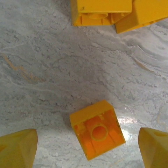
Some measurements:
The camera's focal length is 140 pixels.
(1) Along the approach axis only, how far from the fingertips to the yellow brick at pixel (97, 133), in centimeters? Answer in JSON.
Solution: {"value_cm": 0.7}
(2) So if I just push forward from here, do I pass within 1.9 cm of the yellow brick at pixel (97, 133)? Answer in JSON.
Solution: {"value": true}
